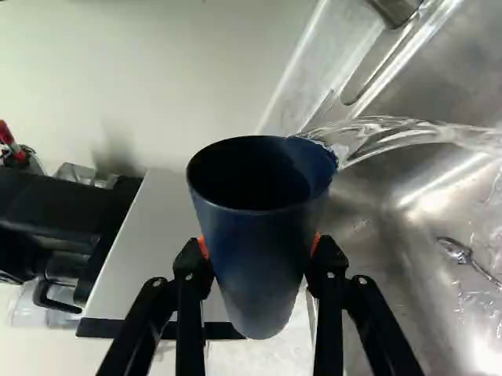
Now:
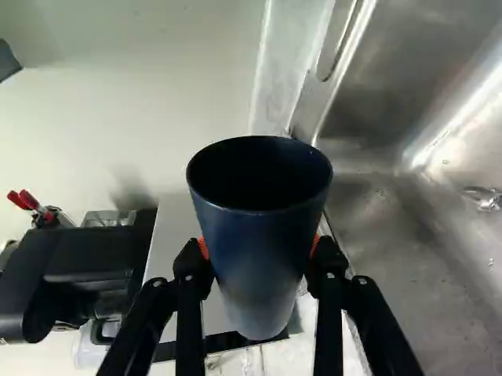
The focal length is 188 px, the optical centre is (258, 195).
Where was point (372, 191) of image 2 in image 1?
[359, 219]
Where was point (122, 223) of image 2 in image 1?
[97, 184]
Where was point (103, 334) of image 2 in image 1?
[48, 296]
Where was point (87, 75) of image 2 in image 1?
[110, 21]
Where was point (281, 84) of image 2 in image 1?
[302, 95]
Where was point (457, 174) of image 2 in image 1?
[434, 222]
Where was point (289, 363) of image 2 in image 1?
[235, 363]
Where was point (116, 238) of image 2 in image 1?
[89, 199]
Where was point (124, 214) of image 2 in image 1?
[102, 175]
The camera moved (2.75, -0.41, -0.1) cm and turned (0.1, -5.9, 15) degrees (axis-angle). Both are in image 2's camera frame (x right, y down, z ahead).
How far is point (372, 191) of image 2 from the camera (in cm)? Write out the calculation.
Same point in image 1: (359, 219)
Lens distortion: small
With the camera's turn undone = (359, 219) rotated by (-0.1, 5.9, -15) degrees = (388, 190)
Shift in x = 388 - 372 = 16 px
Pixels from centre = 388 - 258 = 130 px
Depth = (focal length * move right - pixels from centre * move ahead) / shift = (188 * 2.75 - 130 * (-0.1)) / 16 = (517 - (-13)) / 16 = 530 / 16 = 33.1 cm
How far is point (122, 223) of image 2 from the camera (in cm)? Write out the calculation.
Same point in image 1: (97, 184)
Lens distortion: small
With the camera's turn undone = (97, 184) rotated by (-0.1, 5.9, -15) degrees = (130, 222)
Shift in x = 130 - 122 = 8 px, too small to triangulate
Depth by eye ≈ 51.6 cm
